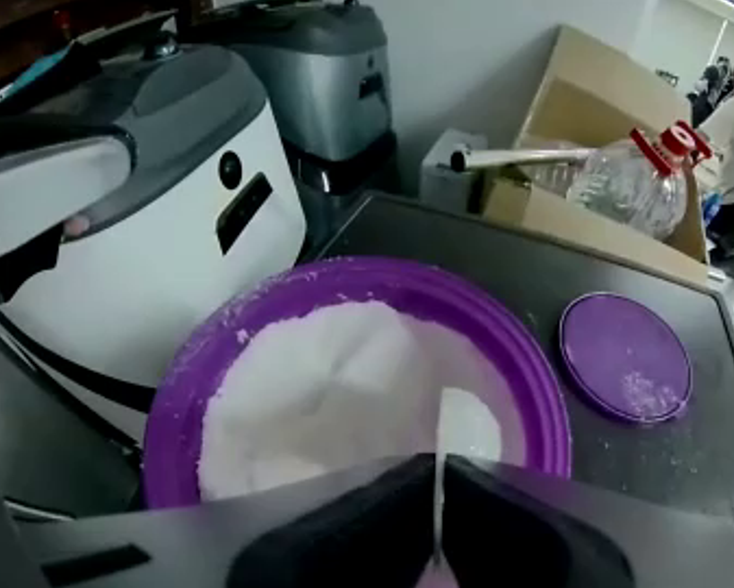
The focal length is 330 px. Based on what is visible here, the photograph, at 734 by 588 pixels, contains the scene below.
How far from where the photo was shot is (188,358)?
14.7 centimetres

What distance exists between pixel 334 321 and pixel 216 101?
39.7 centimetres

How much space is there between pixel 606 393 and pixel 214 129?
55.2 cm

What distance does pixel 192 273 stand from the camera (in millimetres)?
421

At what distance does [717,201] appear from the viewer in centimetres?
71.5

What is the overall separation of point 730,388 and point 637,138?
43.8 cm

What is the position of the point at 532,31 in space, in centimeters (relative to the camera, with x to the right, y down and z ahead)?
(51.2, -90.8, 84.7)

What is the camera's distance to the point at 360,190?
1.026m

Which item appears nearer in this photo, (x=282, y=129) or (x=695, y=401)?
(x=695, y=401)

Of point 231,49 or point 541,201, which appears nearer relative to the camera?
point 541,201

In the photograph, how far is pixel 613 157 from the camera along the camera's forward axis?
1.769 ft

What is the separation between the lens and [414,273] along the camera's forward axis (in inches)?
6.64

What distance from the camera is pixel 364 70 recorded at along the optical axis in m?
0.844

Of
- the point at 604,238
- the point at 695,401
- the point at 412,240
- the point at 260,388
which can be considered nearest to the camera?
the point at 260,388

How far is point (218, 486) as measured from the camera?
136 mm

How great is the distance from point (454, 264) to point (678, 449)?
0.323 meters

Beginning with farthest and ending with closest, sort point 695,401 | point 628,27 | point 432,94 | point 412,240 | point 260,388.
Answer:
point 432,94
point 628,27
point 412,240
point 695,401
point 260,388

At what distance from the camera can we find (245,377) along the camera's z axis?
0.531 ft

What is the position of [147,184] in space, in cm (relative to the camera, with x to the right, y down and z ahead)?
(-24.2, -11.6, 33.1)

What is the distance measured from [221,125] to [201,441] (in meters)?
0.415

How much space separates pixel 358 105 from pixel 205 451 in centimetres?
95.9

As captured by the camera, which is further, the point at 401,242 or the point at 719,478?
the point at 401,242

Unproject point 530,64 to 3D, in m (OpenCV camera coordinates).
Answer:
(0.537, -0.829, 0.928)
